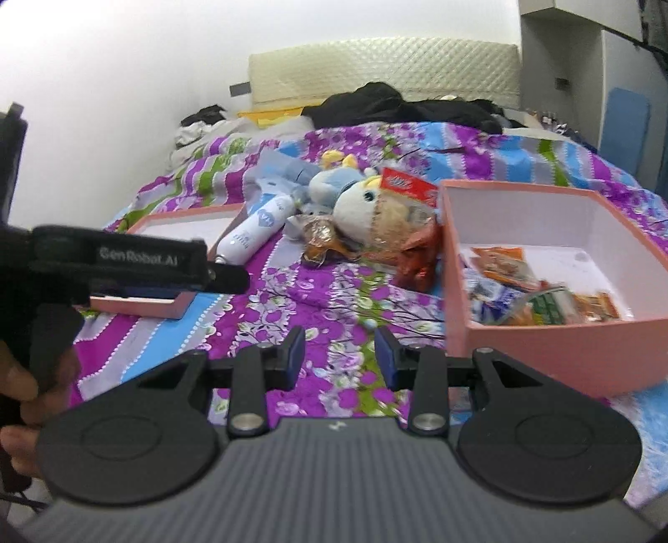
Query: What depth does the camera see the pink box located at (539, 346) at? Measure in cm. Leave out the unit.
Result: 19.7
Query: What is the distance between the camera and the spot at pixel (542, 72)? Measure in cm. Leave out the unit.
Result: 148.7
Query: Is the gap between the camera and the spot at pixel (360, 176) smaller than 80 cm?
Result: yes
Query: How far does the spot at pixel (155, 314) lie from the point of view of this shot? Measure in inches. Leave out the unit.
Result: 16.3
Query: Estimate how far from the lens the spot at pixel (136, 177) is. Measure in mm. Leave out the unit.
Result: 1453
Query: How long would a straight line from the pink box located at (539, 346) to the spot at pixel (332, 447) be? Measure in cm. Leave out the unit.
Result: 21.7
